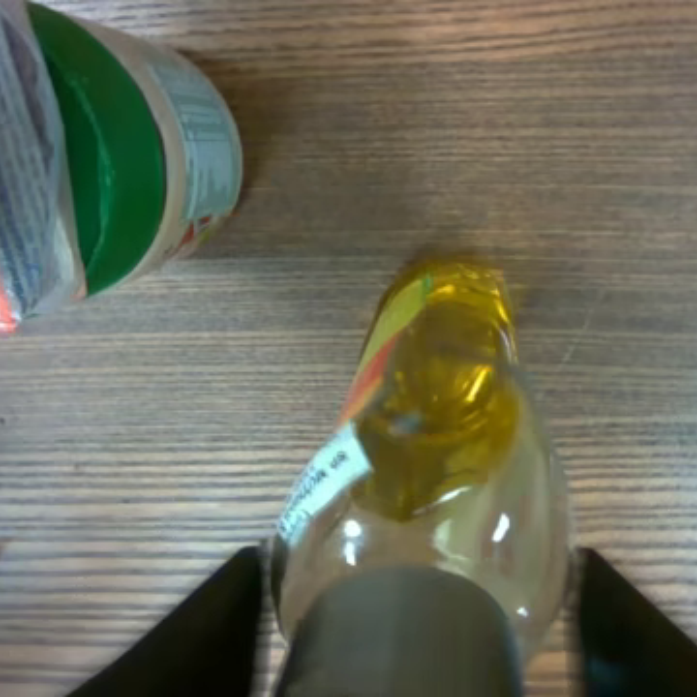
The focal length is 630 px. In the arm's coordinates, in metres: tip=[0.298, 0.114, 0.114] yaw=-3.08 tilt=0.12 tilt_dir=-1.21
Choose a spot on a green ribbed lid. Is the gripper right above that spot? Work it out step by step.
Green ribbed lid: pixel (113, 144)
Where the gripper would land: (435, 335)
Offset right in the picture ≈ -0.062 m
Offset up in the picture ≈ 0.063 m
Picture right, in the arm's axes = (cos(yaw), sin(yaw)) = (cos(-3.08), sin(-3.08)) = (-0.998, -0.062)
Picture up, in the arm's axes = (-sin(yaw), cos(yaw)) = (0.062, -0.998)
Move = offset right · picture right + offset up · picture up = -0.062 · (-0.998, -0.062) + 0.063 · (0.062, -0.998) = (0.066, -0.059) m
New position = tip + move = (0.298, 0.114) + (0.066, -0.059) = (0.364, 0.055) m
Length of the move = √(0.066² + (-0.059)²) = 0.089 m
Lined up (within 0.02 m)? 0.089 ≥ 0.02, so no
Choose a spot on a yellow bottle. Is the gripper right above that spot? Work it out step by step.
Yellow bottle: pixel (428, 492)
Where the gripper would land: (435, 335)
Offset right in the picture ≈ 0.001 m
Offset up in the picture ≈ 0.013 m (measured parallel to the ground, though from here the point appears below the landing spot)
Picture right, in the arm's axes = (cos(yaw), sin(yaw)) = (cos(-3.08), sin(-3.08)) = (-0.998, -0.062)
Picture up, in the arm's axes = (-sin(yaw), cos(yaw)) = (0.062, -0.998)
Move = offset right · picture right + offset up · picture up = 0.001 · (-0.998, -0.062) + 0.013 · (0.062, -0.998) = (0.000, -0.013) m
New position = tip + move = (0.298, 0.114) + (0.000, -0.013) = (0.298, 0.101) m
Length of the move = √(0.000² + (-0.013)²) = 0.013 m
Lined up (within 0.02 m)? 0.013 < 0.02, so yes
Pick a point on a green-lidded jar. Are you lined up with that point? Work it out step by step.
Green-lidded jar: pixel (151, 144)
Where the gripper would land: (435, 335)
Offset right in the picture ≈ -0.061 m
Offset up in the picture ≈ 0.063 m
Picture right, in the arm's axes = (cos(yaw), sin(yaw)) = (cos(-3.08), sin(-3.08)) = (-0.998, -0.062)
Picture up, in the arm's axes = (-sin(yaw), cos(yaw)) = (0.062, -0.998)
Move = offset right · picture right + offset up · picture up = -0.061 · (-0.998, -0.062) + 0.063 · (0.062, -0.998) = (0.065, -0.059) m
New position = tip + move = (0.298, 0.114) + (0.065, -0.059) = (0.363, 0.055) m
Length of the move = √(0.065² + (-0.059)²) = 0.088 m
Lined up (within 0.02 m)? 0.088 ≥ 0.02, so no
